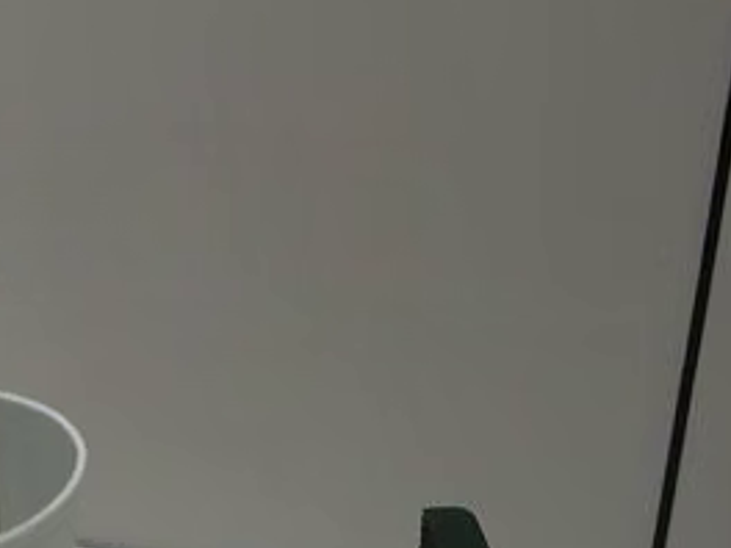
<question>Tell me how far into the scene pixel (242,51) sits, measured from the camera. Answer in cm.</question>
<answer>36.0 centimetres, roughly.</answer>
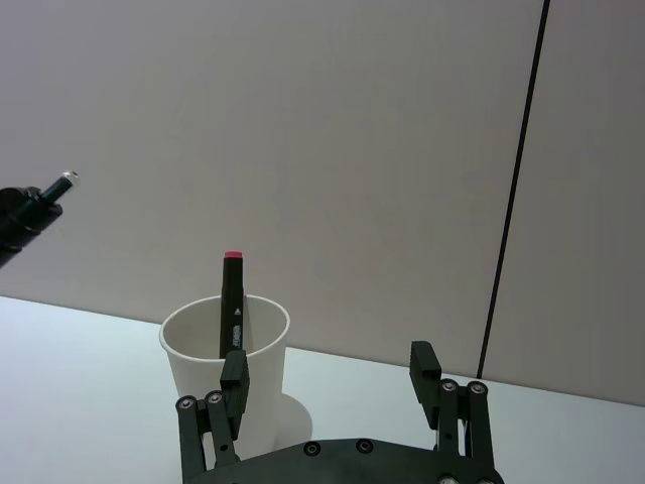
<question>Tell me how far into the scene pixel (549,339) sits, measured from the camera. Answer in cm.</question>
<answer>37.5 centimetres, roughly.</answer>
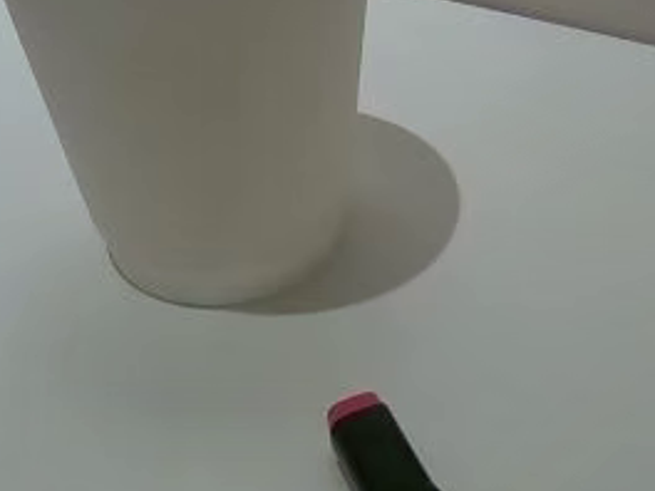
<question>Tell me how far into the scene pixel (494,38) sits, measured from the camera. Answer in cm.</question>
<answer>36.2 centimetres, roughly.</answer>
